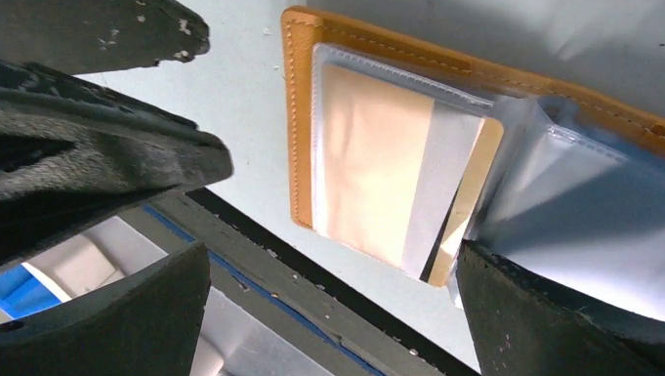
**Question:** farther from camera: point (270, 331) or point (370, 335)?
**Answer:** Point (270, 331)

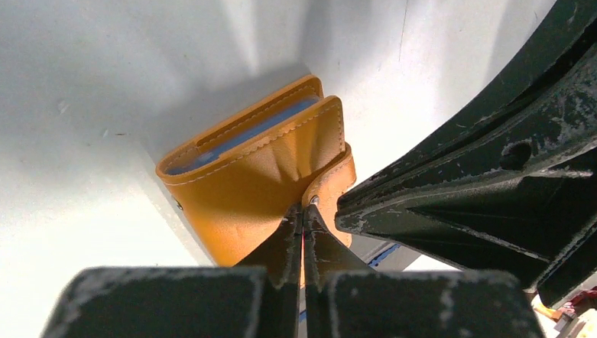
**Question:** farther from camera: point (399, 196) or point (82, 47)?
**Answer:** Point (399, 196)

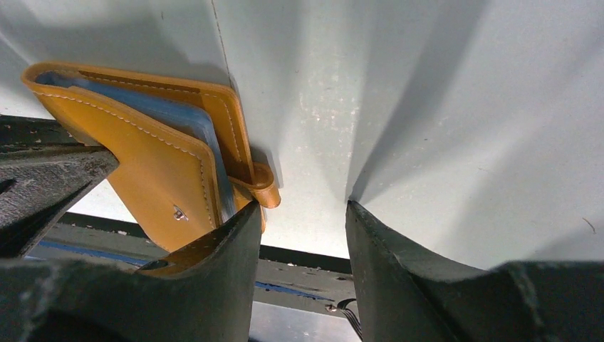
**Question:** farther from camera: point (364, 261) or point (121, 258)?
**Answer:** Point (121, 258)

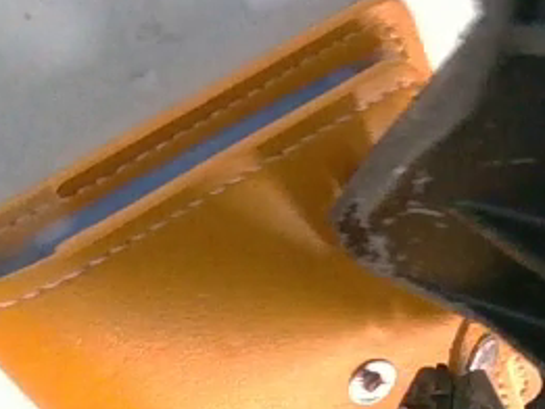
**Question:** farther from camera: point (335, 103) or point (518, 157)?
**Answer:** Point (335, 103)

